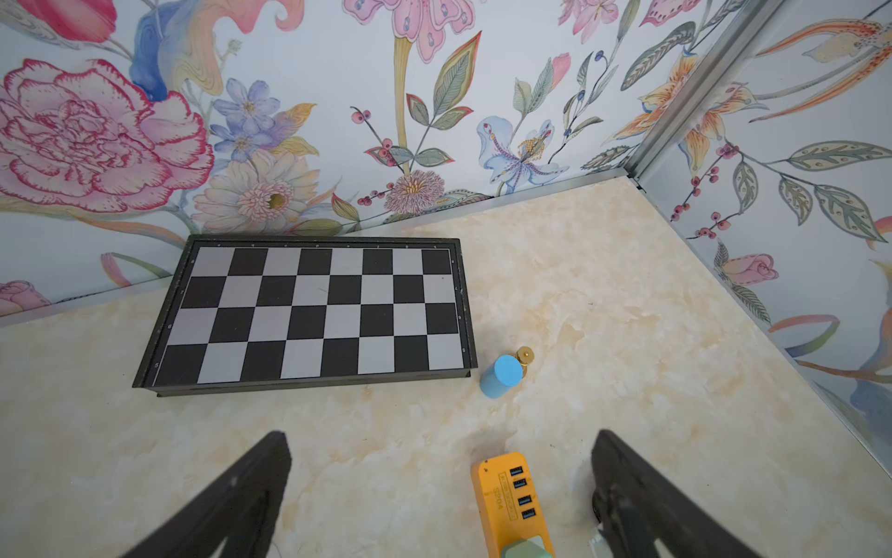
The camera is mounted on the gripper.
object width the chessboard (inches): 6.3
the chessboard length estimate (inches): 12.4
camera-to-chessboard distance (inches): 13.0
